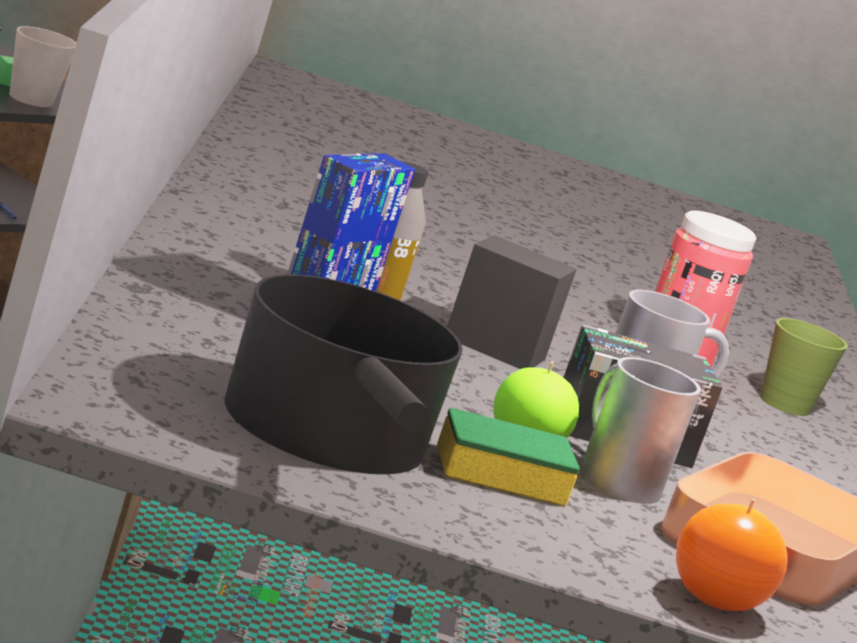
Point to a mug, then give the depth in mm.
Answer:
(637, 429), 1935 mm

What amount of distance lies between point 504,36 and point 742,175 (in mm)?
516

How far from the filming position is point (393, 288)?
216.2 centimetres

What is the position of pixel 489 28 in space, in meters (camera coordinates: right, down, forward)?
(0.111, -0.533, 4.337)

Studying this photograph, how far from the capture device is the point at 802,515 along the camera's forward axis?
2.04 meters

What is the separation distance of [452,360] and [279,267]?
17.86 inches

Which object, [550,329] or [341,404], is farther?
[550,329]

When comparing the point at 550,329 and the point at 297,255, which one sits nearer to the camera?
the point at 297,255

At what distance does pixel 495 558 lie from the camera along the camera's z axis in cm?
175.1

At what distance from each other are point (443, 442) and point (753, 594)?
292 millimetres

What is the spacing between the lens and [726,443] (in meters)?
2.18

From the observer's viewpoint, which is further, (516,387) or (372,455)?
(516,387)

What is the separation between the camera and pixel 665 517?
1.91 meters

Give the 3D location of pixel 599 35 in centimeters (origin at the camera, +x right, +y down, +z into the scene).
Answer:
(31.1, -52.1, 434.4)

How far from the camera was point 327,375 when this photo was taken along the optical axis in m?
1.80

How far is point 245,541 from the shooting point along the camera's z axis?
11.969 feet

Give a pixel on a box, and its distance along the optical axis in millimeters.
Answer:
[352, 218], 2055 millimeters

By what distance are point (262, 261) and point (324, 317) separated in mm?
323

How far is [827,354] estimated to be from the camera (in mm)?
2301
